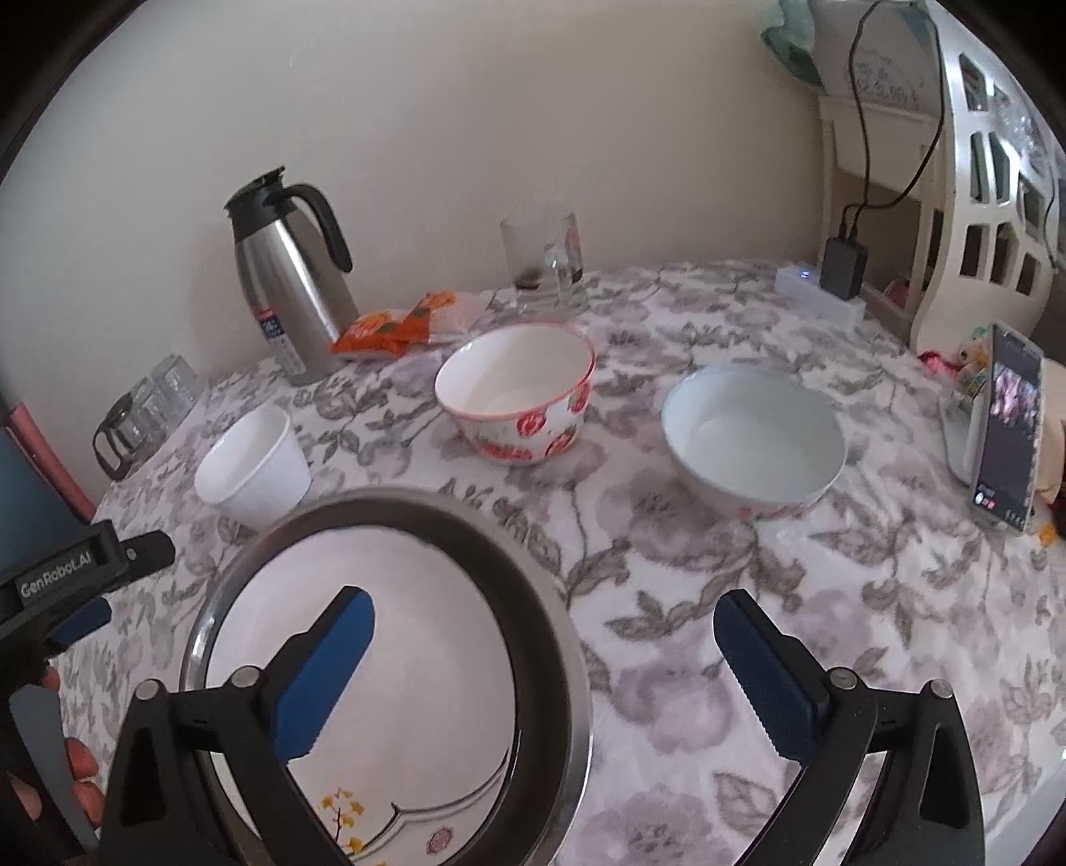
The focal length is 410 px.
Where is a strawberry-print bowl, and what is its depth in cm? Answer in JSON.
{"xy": [520, 394], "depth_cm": 33.8}
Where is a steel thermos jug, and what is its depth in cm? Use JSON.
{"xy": [287, 274], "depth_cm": 36.4}
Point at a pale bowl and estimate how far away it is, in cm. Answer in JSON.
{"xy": [753, 440], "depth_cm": 24.7}
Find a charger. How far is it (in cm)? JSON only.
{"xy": [843, 267], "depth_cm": 30.7}
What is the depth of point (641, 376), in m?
0.334
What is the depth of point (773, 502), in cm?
17.6
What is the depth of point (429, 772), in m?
0.136
